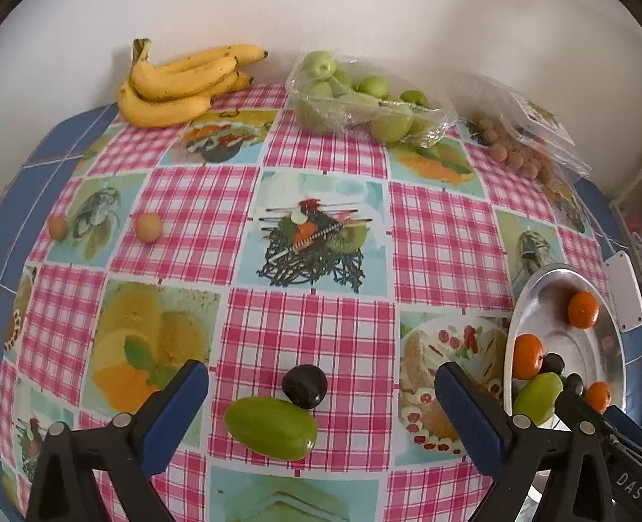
Q1. Say the depth of the point at [207, 289]. (in inches)
A1. 7.6

Q2. Compute the depth of the checked tablecloth near [305, 324] in camera coordinates. (in inches)
A2. 7.4

Q3. Where along the depth axis is the point at [417, 158], counting from the camera (inches)?
A3. 11.1

Q4. Could you figure out which of the point at [394, 140] and the point at [541, 305] is farther away?
A4. point at [394, 140]

Q5. Tell me: the point at [174, 326] or the point at [354, 127], which is nearer the camera?
A5. point at [174, 326]

Q6. How far into the scene is the point at [220, 358], counting from the camera (inches)?
A6. 6.7

